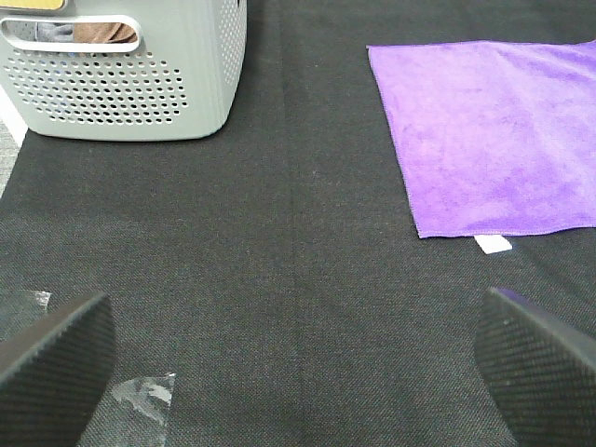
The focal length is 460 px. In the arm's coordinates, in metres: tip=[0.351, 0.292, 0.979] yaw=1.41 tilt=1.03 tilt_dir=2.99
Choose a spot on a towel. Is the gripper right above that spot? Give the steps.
Towel: at (494, 130)
Spot straight below the gripper: below the picture
Error right in the picture ≈ 0.196 m
Error up in the picture ≈ 0.289 m
Picture right, in the arm's axes = (cos(yaw), sin(yaw)) = (cos(1.41), sin(1.41)) = (0.160, 0.987)
Picture up, in the arm's axes = (-sin(yaw), cos(yaw)) = (-0.987, 0.160)
Move = error right × picture right + error up × picture up = 0.196 × (0.160, 0.987) + 0.289 × (-0.987, 0.160) = (-0.254, 0.240) m
New position = tip + move = (0.351, 0.292) + (-0.254, 0.240) = (0.097, 0.532) m
Distance to move = √((-0.254)² + 0.240²) = 0.349 m
Lined up (within 0.02 m)? 0.349 ≥ 0.02, so no
